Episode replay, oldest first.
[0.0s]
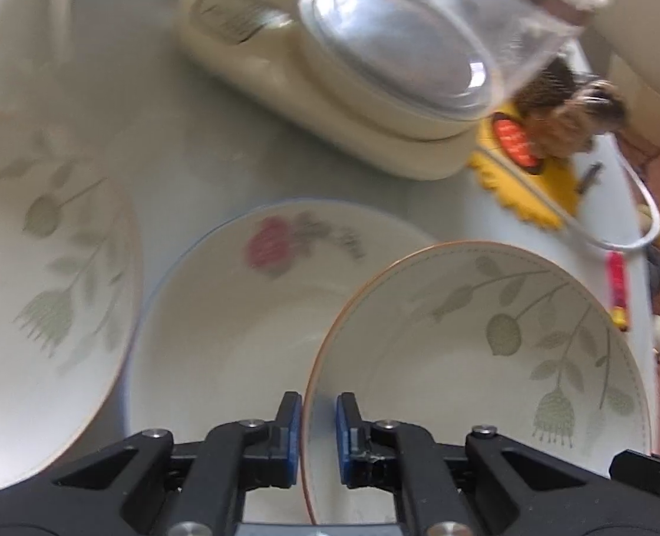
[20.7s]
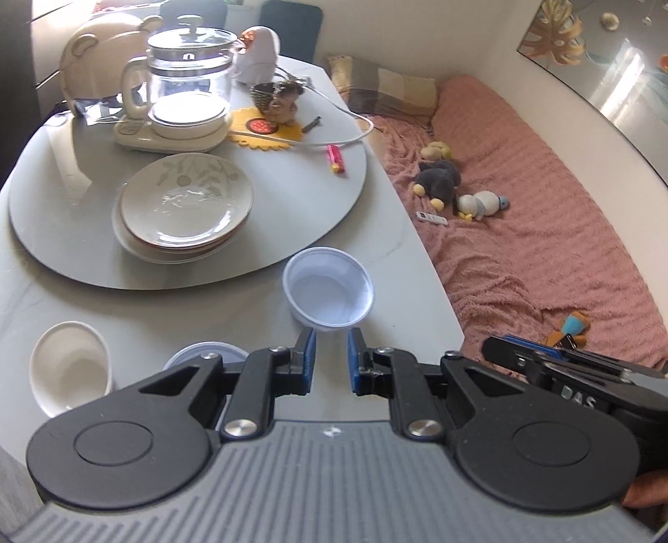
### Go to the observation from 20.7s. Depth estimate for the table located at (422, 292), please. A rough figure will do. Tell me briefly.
Approximately 0.50 meters.

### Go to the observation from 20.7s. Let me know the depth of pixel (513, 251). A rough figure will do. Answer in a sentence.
The depth is 1.26 meters.

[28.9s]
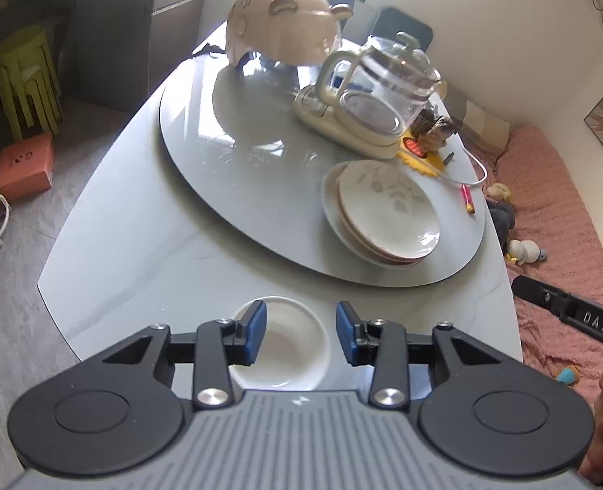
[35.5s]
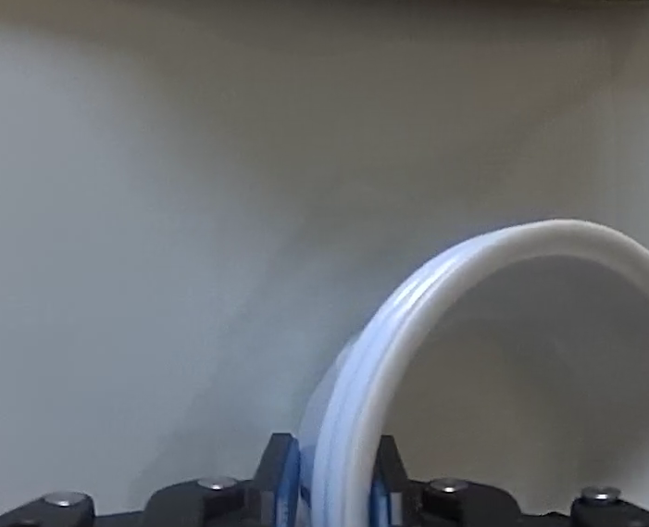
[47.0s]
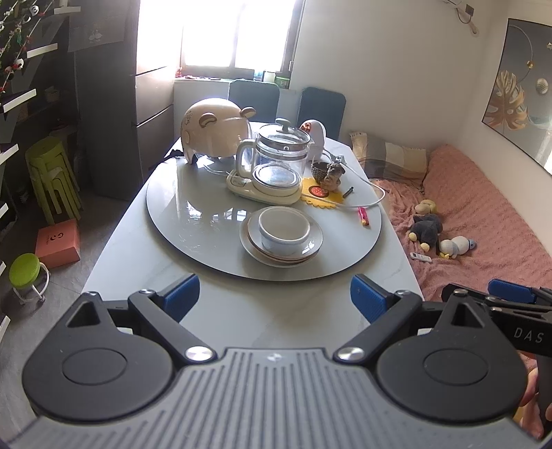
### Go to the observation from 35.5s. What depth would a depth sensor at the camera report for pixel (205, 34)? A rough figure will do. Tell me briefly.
Maybe 0.19 meters.

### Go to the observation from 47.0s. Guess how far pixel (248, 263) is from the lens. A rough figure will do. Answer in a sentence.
It's 0.62 meters away.

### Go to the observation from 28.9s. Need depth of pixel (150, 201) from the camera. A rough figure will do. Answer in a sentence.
It's about 0.40 meters away.

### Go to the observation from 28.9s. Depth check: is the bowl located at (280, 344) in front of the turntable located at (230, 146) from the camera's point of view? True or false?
true

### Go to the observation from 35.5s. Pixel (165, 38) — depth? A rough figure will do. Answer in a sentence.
I'd say 0.19 meters.

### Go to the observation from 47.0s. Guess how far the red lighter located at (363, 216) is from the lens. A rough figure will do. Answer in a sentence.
It's about 0.83 meters away.

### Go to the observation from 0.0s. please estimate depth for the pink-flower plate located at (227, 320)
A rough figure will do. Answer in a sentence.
The pink-flower plate located at (227, 320) sits about 0.21 meters away.

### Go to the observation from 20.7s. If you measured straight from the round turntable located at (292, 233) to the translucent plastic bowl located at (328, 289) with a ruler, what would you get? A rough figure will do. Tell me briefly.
Roughly 0.10 meters in a straight line.

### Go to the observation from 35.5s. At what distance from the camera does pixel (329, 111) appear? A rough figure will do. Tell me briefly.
Roughly 0.20 meters from the viewpoint.

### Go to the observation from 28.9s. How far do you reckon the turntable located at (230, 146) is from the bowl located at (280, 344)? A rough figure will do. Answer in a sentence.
I get 0.32 meters.

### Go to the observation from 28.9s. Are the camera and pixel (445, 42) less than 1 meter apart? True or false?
false

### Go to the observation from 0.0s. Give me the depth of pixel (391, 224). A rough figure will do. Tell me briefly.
Somewhere near 0.24 meters.

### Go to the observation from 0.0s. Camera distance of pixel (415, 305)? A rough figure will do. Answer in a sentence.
The camera is 0.20 meters from pixel (415, 305).

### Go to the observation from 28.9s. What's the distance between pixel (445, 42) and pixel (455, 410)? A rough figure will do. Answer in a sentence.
I get 2.00 meters.

